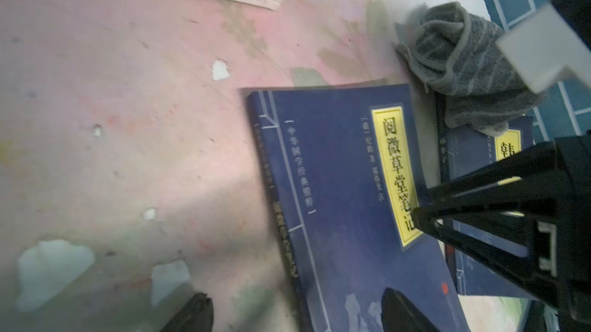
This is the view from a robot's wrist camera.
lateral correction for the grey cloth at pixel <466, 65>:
6 in right
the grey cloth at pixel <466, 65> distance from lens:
8 in
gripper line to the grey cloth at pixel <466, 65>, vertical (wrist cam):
3 in up
